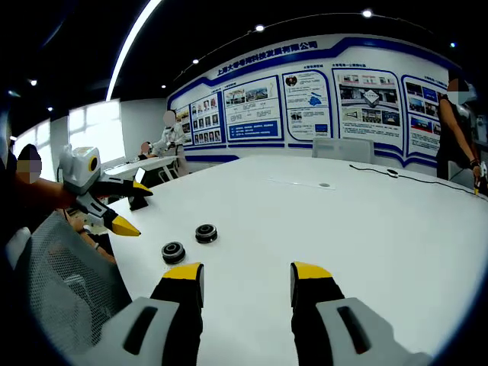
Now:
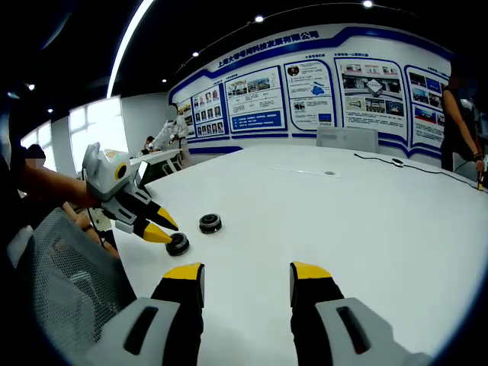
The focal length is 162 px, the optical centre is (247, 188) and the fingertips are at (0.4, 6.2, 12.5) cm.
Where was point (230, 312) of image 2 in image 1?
[228, 318]
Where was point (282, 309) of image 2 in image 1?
[280, 315]
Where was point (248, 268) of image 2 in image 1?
[245, 276]
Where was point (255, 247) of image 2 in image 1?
[251, 257]
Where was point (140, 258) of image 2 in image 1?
[137, 263]
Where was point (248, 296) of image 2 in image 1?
[246, 304]
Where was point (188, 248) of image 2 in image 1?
[185, 258]
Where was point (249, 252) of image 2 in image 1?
[245, 261]
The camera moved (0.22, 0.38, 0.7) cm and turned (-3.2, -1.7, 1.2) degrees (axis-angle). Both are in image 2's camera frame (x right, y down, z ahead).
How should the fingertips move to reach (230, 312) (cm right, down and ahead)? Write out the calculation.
Match in image 1: (228, 318)
Lens distortion: too large to triangulate
Depth by eye ≈ 14.0 cm
Right of the camera ≈ -1.8 cm
Down from the camera ≈ 13.7 cm
From the fingertips = (right, down, depth) - fingertips = (-1.8, 13.7, 14.0) - (0.4, 6.2, 12.5) = (-2.2, 7.5, 1.5) cm
Would the fingertips close on that exact spot? no
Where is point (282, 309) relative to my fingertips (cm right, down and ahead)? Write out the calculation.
Match in image 1: (280, 315)
Lens distortion: too large to triangulate
Depth by eye ≈ 13.7 cm
Right of the camera ≈ 3.9 cm
Down from the camera ≈ 13.3 cm
From the fingertips = (right, down, depth) - fingertips = (3.9, 13.3, 13.7) - (0.4, 6.2, 12.5) = (3.5, 7.1, 1.2) cm
Would the fingertips close on that exact spot? no
